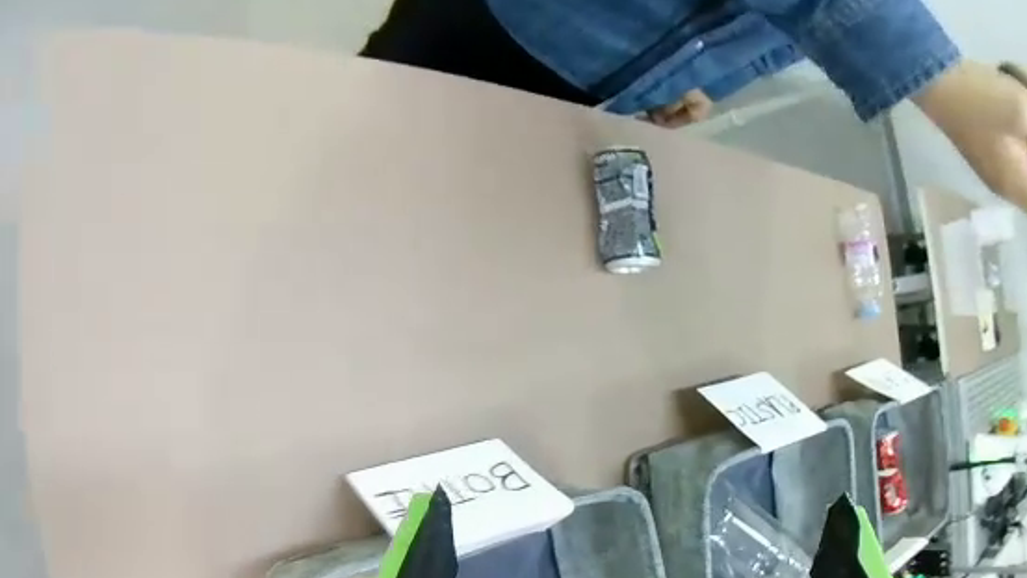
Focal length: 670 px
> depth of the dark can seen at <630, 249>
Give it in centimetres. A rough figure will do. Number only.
60
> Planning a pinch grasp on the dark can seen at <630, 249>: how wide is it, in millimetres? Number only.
50
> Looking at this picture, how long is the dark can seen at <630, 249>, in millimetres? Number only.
117
